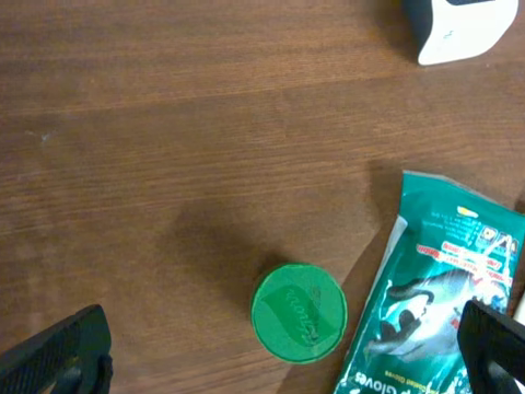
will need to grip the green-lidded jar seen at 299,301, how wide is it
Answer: 2.6 inches
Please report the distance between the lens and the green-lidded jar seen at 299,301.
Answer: 9.7 inches
